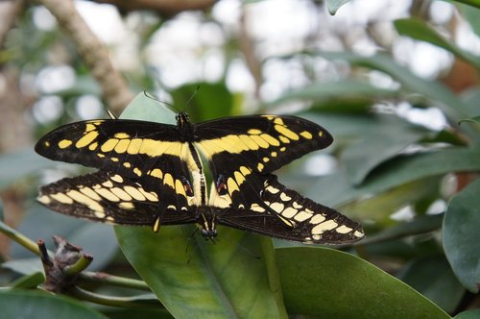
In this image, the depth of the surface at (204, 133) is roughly forty centimetres.
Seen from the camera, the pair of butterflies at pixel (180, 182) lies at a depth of thirty-eight centimetres.
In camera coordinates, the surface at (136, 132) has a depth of thirty-eight centimetres.
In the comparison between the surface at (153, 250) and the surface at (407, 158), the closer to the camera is the surface at (153, 250).
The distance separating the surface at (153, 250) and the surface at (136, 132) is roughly five centimetres.
